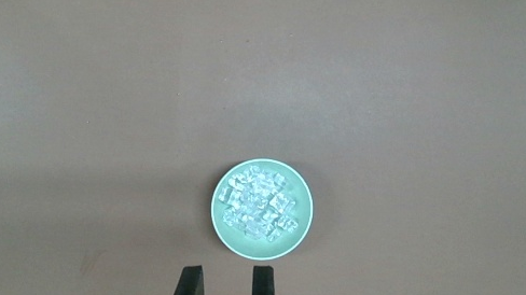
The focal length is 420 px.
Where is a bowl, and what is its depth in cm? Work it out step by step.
Location: (220, 227)
Edge pixels: (210, 209), (313, 209)
Span in pixels = 313 − 210 = 103 px
True span ≈ 13.9 cm
Distance from the camera = focal length × true span ÷ span in pixels = 420 × 13.9 ÷ 103 = 56.7 cm
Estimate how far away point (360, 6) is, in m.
0.604
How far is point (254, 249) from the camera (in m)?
0.576
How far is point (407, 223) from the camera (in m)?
0.613
